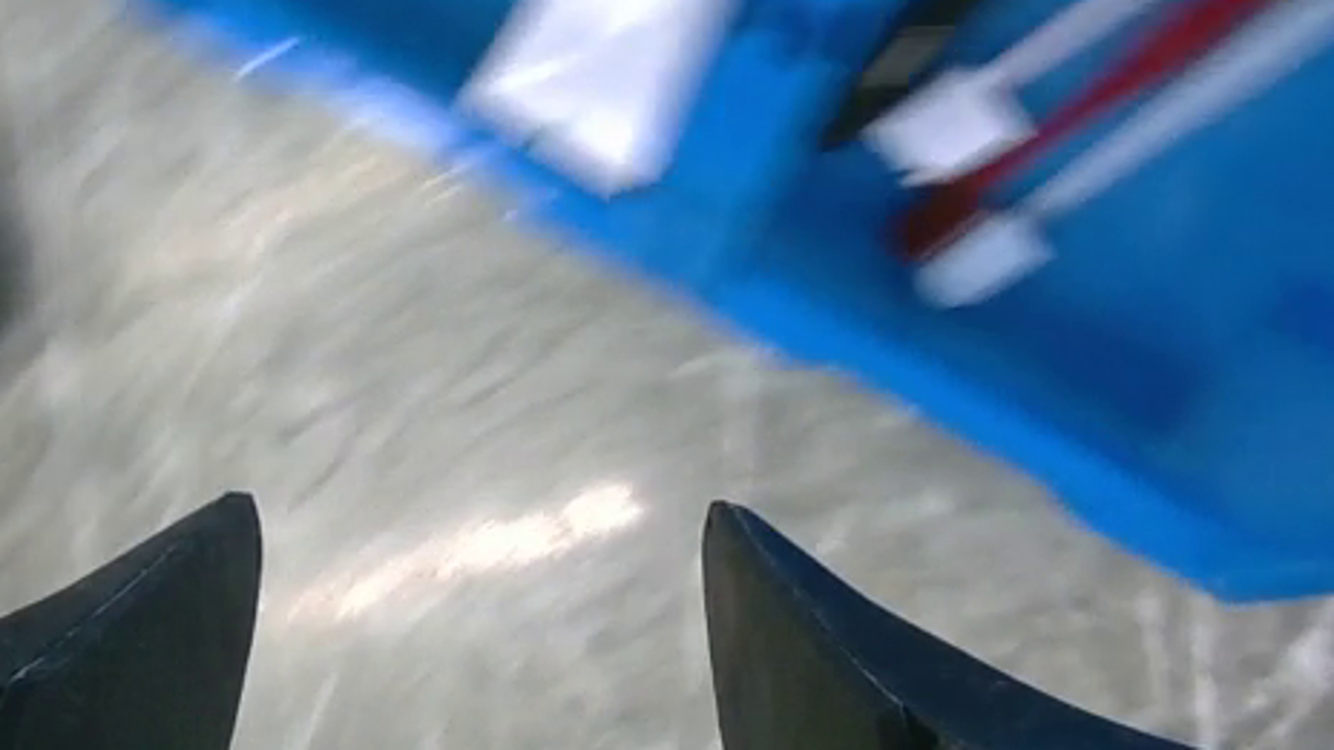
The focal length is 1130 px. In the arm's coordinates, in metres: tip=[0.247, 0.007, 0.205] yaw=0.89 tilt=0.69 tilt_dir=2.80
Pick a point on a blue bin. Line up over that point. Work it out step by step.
Blue bin: at (1200, 377)
Going straight down, the gripper lands at: (677, 303)
Error right in the picture ~ 0.139 m
Error up in the picture ~ -0.013 m
Picture right, in the arm's axes = (cos(yaw), sin(yaw)) = (cos(0.89), sin(0.89)) = (0.629, 0.777)
Picture up, in the arm's axes = (-sin(yaw), cos(yaw)) = (-0.777, 0.629)
Move = error right * picture right + error up * picture up = 0.139 * (0.629, 0.777) + (-0.013) * (-0.777, 0.629) = (0.098, 0.100) m
Target = tip + move = (0.247, 0.007) + (0.098, 0.100) = (0.345, 0.107) m
Distance to move = sqrt(0.098**2 + 0.100**2) = 0.140 m
Lined up before moving (within 0.02 m)? 0.140 >= 0.02, so no
